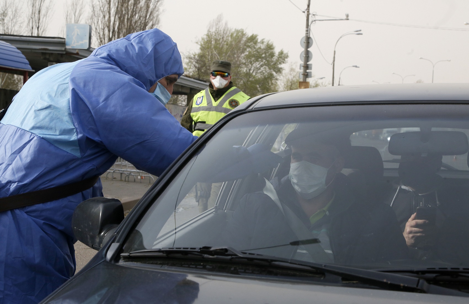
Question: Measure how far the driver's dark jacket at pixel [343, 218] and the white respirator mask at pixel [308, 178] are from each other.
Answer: 0.34 m

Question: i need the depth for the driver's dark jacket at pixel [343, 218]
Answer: 2.15 m

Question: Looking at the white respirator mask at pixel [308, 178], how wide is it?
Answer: 0.16 m

